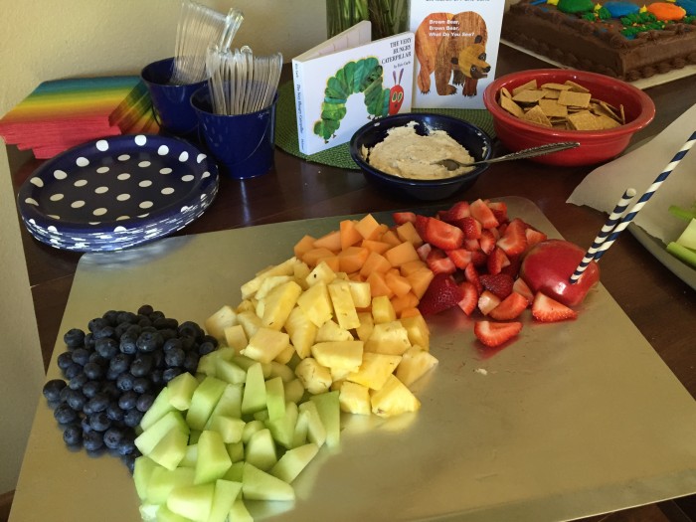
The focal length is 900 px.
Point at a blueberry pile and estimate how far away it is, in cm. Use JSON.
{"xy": [119, 376], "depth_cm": 88.9}
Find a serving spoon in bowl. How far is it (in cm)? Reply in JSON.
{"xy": [512, 155], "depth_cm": 110.3}
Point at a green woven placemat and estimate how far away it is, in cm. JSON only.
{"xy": [341, 151], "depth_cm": 122.8}
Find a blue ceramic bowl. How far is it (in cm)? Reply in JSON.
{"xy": [422, 127], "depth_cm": 119.8}
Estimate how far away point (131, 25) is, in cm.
128.0
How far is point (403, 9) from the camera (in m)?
1.25
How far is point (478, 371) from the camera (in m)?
0.94
